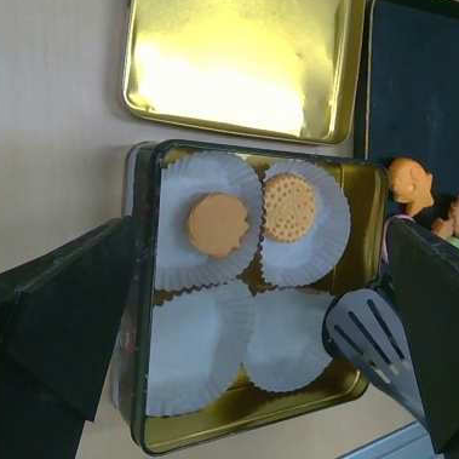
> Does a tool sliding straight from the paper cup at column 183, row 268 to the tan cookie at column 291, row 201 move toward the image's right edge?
yes
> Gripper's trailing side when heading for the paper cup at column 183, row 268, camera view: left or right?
right
